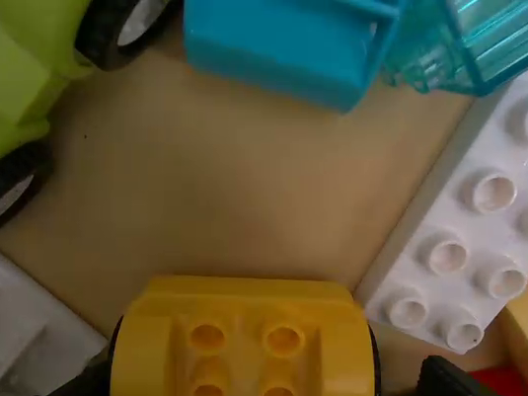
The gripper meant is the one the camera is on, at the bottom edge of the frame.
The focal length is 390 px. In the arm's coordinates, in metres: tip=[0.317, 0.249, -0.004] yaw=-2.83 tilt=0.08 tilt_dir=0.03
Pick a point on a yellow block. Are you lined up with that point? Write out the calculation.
Yellow block: pixel (243, 326)
Going straight down, the gripper lands at: (270, 380)
Offset right in the image ≈ -0.005 m
Offset up in the image ≈ 0.021 m
Image right, in the arm's axes = (cos(yaw), sin(yaw)) = (cos(-2.83), sin(-2.83)) = (-0.952, -0.307)
Image up, in the arm's axes = (-sin(yaw), cos(yaw)) = (0.307, -0.952)
Move = offset right × image right + offset up × image up = -0.005 × (-0.952, -0.307) + 0.021 × (0.307, -0.952) = (0.011, -0.018) m
Goal = tip + move = (0.317, 0.249) + (0.011, -0.018) = (0.328, 0.231) m
Length of the move = √(0.011² + (-0.018)²) = 0.021 m
Lined up (within 0.02 m)? 0.021 ≥ 0.02, so no
